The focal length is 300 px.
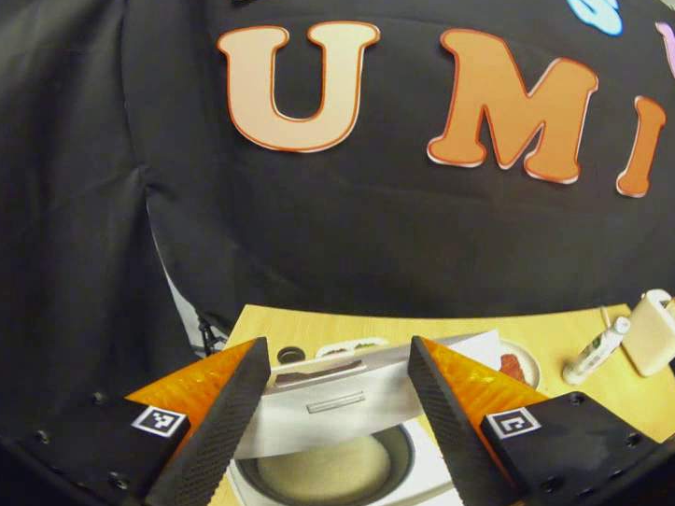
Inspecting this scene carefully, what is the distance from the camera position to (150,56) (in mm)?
420

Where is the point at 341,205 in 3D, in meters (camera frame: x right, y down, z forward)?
(0.007, -0.105, 0.580)

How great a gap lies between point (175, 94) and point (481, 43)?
0.62 metres

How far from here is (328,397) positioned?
0.14 m

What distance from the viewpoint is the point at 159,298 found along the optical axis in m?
0.77

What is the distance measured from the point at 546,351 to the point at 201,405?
0.70 metres

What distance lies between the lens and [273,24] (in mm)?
375

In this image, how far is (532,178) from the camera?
47.3cm

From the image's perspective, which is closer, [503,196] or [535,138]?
[535,138]

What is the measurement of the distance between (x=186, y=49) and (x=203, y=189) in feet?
1.24

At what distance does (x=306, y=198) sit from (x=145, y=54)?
0.55 meters

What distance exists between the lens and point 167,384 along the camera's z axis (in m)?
0.10

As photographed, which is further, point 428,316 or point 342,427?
point 428,316

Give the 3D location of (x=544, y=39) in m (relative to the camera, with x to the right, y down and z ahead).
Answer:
(0.384, -0.421, 0.299)

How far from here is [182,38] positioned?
40.9cm

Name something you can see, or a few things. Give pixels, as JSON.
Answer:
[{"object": "white rice cooker", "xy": [339, 491]}]

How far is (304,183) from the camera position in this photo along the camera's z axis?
1.865 ft
